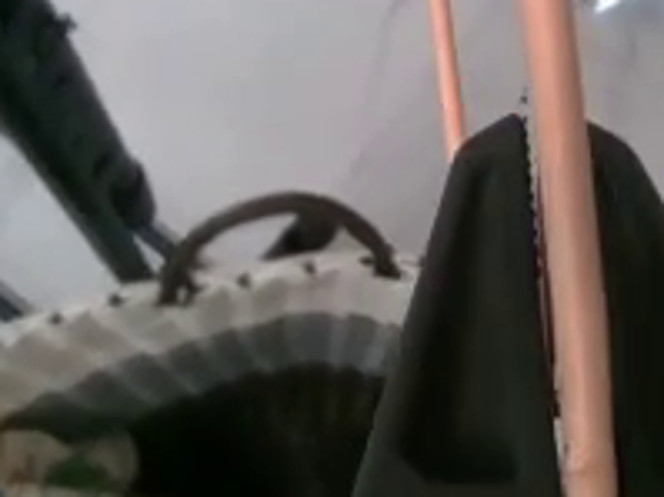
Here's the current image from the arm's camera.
Of pixel 138,311 and pixel 648,91, which lies nearer to the camera?

pixel 138,311

Please report the distance between the lens and pixel 215,31. Give it in millimeters.

1208

Pixel 41,245 closer than 500 mm to the lens?

nope

